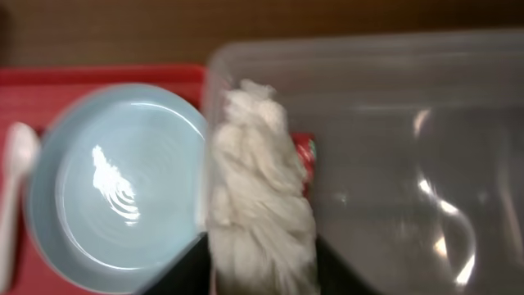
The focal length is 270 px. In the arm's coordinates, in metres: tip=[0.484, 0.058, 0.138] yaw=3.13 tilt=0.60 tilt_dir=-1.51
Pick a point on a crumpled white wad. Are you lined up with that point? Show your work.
Crumpled white wad: pixel (262, 204)
Spot straight below the gripper: (258, 244)
Gap right in the picture ~ 0.002 m
Gap up in the picture ~ 0.015 m
Picture right, in the arm's axes = (cos(yaw), sin(yaw)) = (cos(3.13), sin(3.13)) = (-1.000, 0.012)
Picture up, in the arm's axes = (-sin(yaw), cos(yaw)) = (-0.012, -1.000)
Move = gap right * picture right + gap up * picture up = 0.002 * (-1.000, 0.012) + 0.015 * (-0.012, -1.000) = (-0.002, -0.015) m
Goal = tip + move = (0.484, 0.058) + (-0.002, -0.015) = (0.482, 0.043) m
Length of the move = sqrt((-0.002)**2 + (-0.015)**2) = 0.015 m
Lined up (within 0.02 m)? 0.015 < 0.02, so yes
